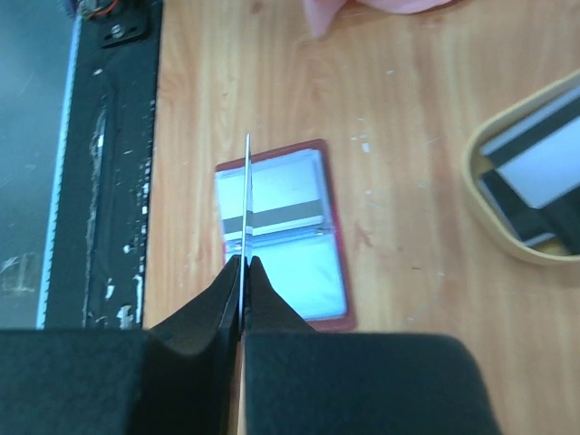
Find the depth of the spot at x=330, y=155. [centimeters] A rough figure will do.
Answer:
34
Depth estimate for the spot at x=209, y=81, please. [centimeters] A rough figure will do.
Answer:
39
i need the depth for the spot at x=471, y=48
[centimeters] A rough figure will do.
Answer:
32
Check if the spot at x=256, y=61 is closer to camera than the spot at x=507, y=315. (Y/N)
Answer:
N.
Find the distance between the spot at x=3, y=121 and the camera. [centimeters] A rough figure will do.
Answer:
47
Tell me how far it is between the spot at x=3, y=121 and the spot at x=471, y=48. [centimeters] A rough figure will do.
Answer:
54
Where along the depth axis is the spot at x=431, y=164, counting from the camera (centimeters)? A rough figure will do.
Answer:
31
